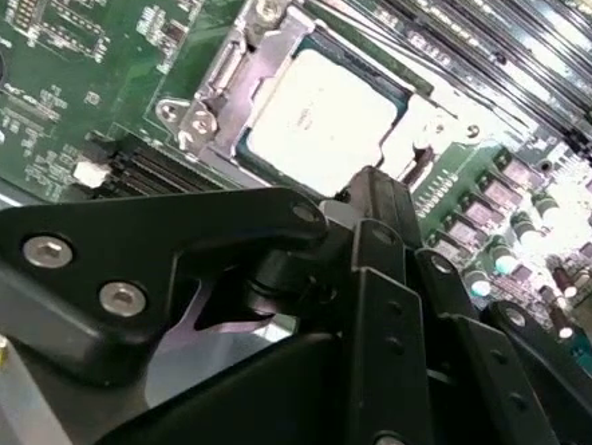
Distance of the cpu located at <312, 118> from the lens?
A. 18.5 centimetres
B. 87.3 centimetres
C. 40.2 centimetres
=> A
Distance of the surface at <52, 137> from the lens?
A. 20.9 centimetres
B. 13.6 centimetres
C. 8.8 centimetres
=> A
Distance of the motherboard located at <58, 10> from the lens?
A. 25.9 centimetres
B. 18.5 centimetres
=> B
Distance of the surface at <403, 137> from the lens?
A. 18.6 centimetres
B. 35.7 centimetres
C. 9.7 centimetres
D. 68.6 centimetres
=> A
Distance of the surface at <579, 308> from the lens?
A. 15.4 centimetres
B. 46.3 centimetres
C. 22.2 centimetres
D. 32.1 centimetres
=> C
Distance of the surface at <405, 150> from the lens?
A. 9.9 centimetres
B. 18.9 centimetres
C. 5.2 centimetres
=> B
